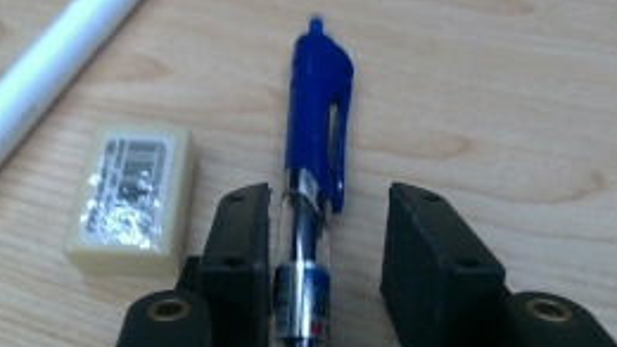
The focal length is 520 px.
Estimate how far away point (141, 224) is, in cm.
10.6
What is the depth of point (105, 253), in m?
0.105
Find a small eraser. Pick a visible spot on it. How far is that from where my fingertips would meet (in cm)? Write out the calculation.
Where the fingertips would meet: pixel (317, 236), depth ≈ 11.2 cm
Small eraser: pixel (129, 212), depth ≈ 10.7 cm
Ahead = object depth − fingertip depth = 10.7 − 11.2 = -0.5 cm
Right of the fingertips ≈ -4.0 cm
Down from the fingertips ≈ -0.5 cm
Distance = √(ahead² + right² + down²) = √((-0.5)² + (-4.0)² + (-0.5)²) = 4.1 cm
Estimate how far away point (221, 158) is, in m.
0.129
